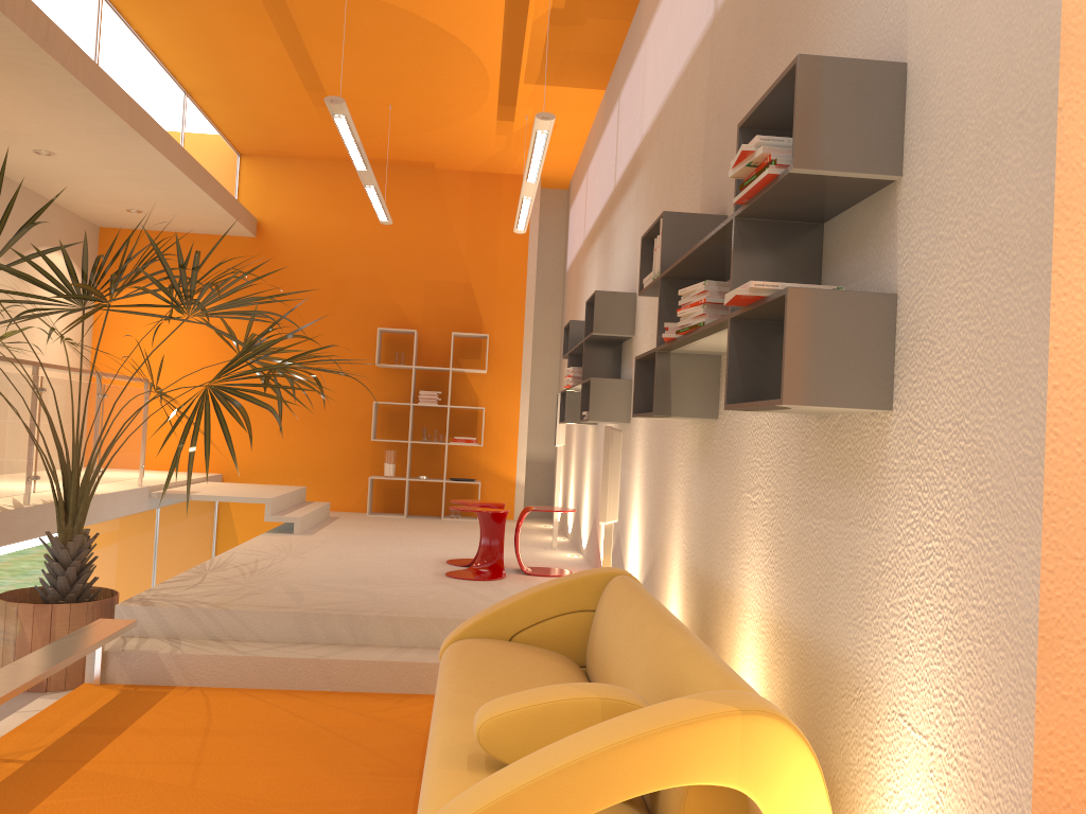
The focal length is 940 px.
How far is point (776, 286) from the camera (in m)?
2.337
